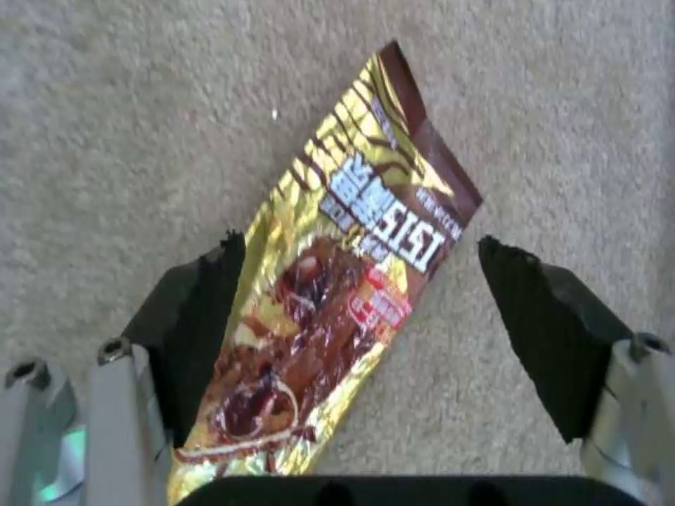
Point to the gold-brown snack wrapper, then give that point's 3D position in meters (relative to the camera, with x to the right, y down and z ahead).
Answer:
[337,281], at (0.000, 0.008, 0.139)

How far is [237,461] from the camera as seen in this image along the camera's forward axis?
0.420 ft

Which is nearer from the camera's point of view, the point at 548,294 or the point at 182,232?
the point at 548,294

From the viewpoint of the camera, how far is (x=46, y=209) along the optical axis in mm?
120

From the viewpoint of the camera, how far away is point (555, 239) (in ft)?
0.60

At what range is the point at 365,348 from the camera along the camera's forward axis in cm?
14.5

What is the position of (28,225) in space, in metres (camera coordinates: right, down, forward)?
(-0.109, -0.008, 0.119)

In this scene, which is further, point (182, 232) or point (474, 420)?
point (474, 420)

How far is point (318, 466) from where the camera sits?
14.5cm

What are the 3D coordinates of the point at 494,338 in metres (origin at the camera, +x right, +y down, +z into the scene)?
(0.079, 0.032, 0.172)

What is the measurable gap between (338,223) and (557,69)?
14.7cm

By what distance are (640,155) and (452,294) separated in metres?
0.14

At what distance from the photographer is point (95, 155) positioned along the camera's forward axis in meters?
0.12

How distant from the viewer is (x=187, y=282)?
9.6 centimetres

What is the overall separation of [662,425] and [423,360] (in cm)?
9.7

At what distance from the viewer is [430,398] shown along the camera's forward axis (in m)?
0.16

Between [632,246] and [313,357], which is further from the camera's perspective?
[632,246]

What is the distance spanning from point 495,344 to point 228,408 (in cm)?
12.9
